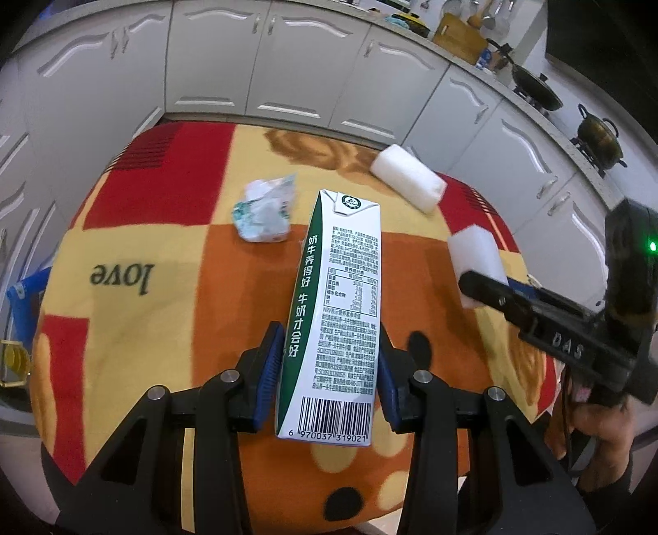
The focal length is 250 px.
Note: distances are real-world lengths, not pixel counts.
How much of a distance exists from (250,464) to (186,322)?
9.8 centimetres

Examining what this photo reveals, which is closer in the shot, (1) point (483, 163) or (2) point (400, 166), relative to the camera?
(2) point (400, 166)

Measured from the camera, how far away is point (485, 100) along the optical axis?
733 mm

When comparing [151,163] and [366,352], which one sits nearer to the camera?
[366,352]

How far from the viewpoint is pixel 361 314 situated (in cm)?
10.1

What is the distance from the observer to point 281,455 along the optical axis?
0.119 meters

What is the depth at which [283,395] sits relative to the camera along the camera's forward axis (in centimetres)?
8.3

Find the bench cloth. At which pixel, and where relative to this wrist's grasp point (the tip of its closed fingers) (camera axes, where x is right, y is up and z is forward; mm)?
(123, 231), offset (-165, 66, 28)

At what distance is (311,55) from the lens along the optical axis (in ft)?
2.876

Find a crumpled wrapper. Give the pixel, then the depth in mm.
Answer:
(265, 212), 181 mm

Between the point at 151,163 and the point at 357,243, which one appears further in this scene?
the point at 151,163

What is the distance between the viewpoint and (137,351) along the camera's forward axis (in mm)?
123

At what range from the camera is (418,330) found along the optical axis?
0.194 metres

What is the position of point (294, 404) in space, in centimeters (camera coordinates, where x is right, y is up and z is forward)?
(-1.1, -4.7, 7.9)

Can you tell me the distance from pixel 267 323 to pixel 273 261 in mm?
49

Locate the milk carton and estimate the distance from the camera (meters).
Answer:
(337, 305), 0.100 meters

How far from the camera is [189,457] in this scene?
0.101 m

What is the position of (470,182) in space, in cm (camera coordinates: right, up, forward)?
(60.7, 36.1, 88.9)

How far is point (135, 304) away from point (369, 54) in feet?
4.372

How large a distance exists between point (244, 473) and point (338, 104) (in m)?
1.432
